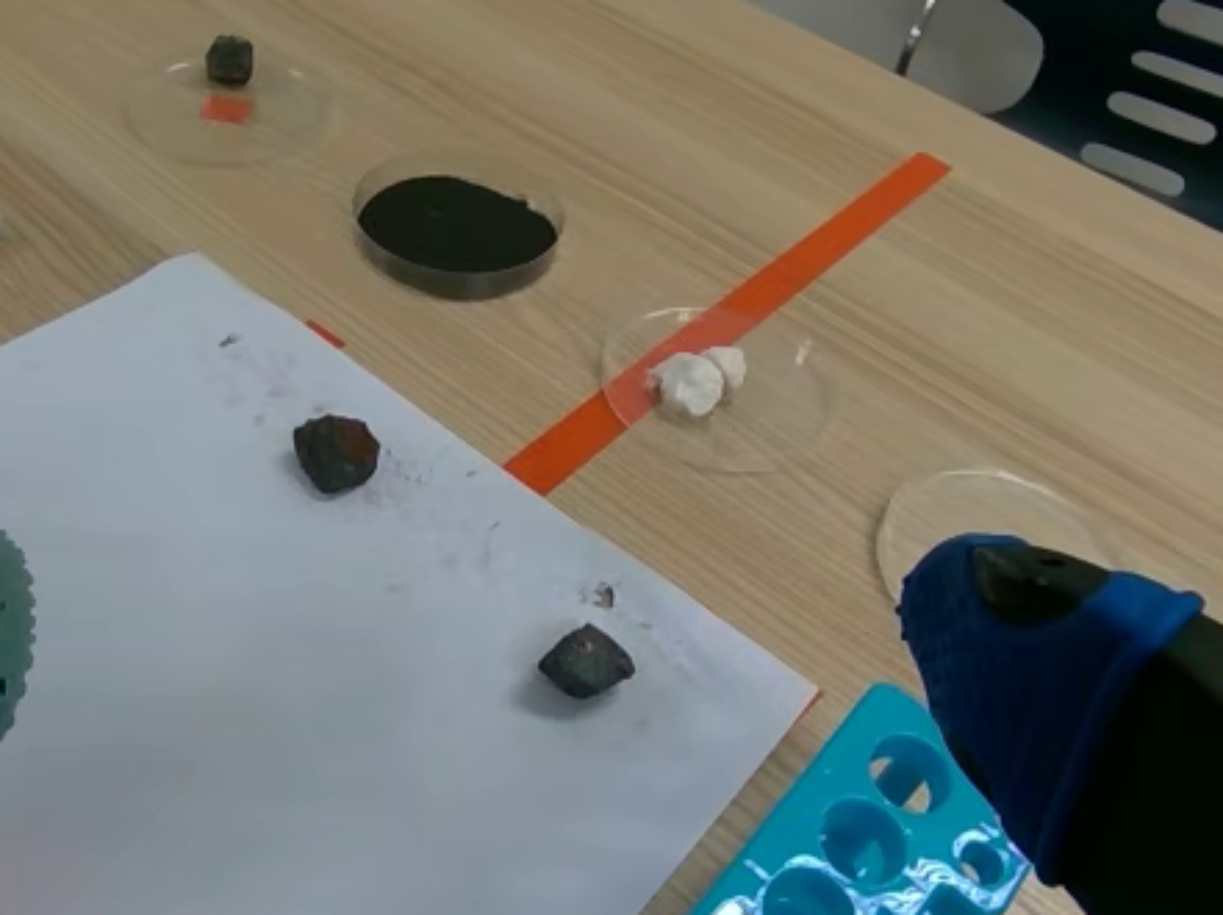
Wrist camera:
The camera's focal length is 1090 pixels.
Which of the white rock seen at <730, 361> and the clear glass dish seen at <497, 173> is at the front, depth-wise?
the white rock
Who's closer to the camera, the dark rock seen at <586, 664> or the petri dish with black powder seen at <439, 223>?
the dark rock
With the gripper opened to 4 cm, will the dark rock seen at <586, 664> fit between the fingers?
yes
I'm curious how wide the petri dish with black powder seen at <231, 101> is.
9.4 cm
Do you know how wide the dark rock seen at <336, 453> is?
2.5 cm
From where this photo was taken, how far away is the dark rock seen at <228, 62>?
50.7 cm
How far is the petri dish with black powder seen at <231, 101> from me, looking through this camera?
50.9 cm
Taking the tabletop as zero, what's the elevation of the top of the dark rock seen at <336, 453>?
1.9 cm
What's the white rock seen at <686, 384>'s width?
2.8 cm
